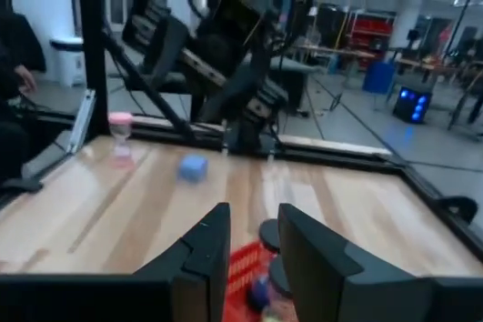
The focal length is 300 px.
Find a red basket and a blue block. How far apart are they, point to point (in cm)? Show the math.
Red basket: pixel (246, 267), depth ~ 34.2 cm
Blue block: pixel (193, 168), depth ~ 56.0 cm
Gap across the image ~ 14.1 cm
Depth gap = 56.0 - 34.2 = 21.8 cm
Total distance = sqrt(gap across the image**2 + depth gap**2) = sqrt(14.1**2 + 21.8**2) = 26.0 cm
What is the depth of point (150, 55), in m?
0.294
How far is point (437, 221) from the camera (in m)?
0.543
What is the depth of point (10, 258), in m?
0.352
